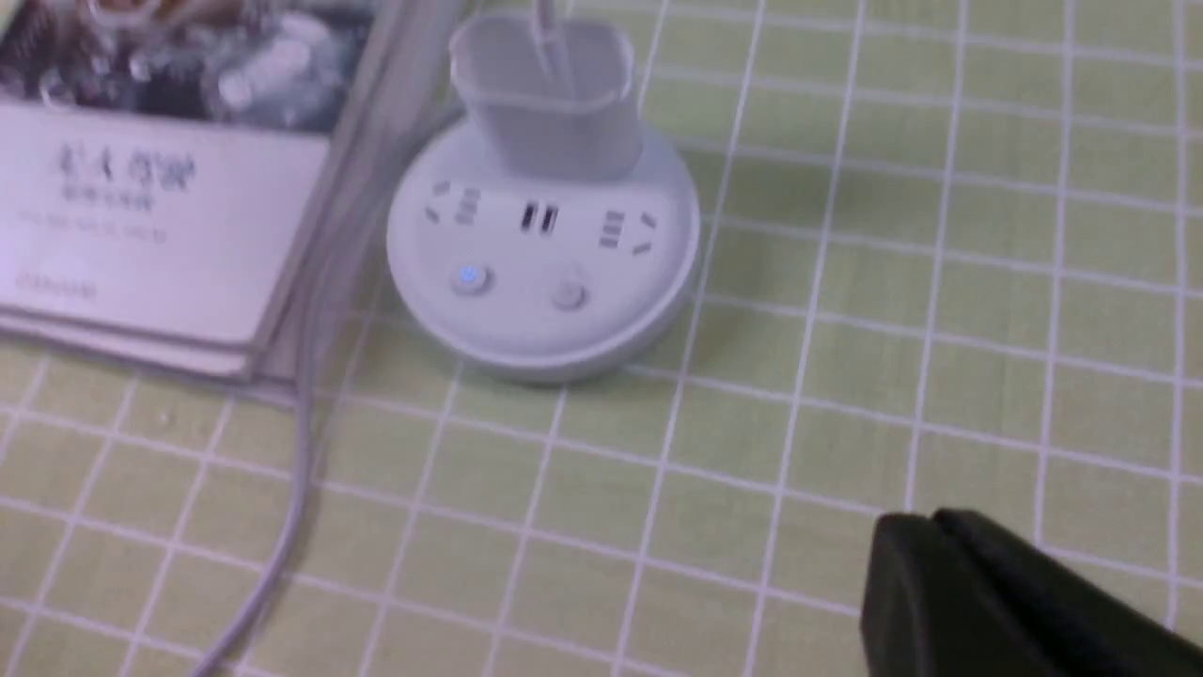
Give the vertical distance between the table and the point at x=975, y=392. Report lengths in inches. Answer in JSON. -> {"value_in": 0.0}
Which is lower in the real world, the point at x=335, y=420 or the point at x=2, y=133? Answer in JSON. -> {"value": "point at x=335, y=420"}
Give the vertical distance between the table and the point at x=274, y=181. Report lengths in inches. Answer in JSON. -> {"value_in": 1.3}
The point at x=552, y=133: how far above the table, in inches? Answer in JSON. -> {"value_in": 2.4}
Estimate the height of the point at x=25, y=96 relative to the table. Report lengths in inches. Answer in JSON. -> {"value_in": 1.4}
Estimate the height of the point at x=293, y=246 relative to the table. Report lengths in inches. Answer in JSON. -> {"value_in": 1.2}
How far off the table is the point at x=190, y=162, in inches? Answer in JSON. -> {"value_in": 1.4}
